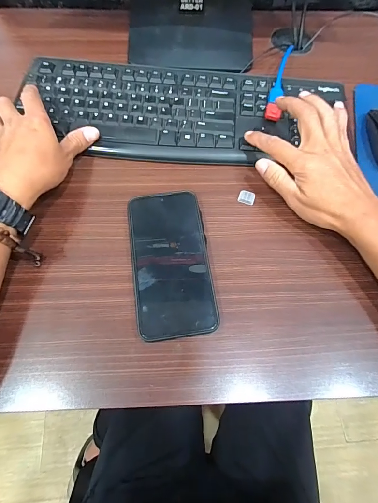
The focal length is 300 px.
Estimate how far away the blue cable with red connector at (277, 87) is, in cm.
40.5
